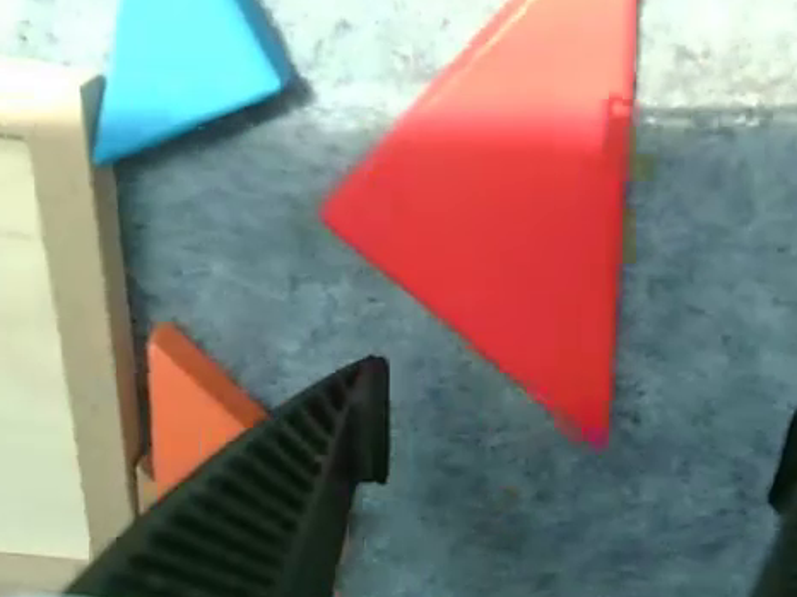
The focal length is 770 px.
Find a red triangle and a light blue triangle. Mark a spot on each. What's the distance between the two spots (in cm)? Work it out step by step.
Red triangle: at (488, 202), depth ≈ 12.3 cm
Light blue triangle: at (199, 55), depth ≈ 11.3 cm
Offset in the image plane ≈ 4.8 cm
Depth offset = 12.3 - 11.3 = 1.0 cm
Straight-line distance = √(offset in the image plane² + depth offset²) = √(4.8² + 1.0²) = 4.9 cm
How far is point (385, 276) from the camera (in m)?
0.139
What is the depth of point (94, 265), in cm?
13.0
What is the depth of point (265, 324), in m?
0.144
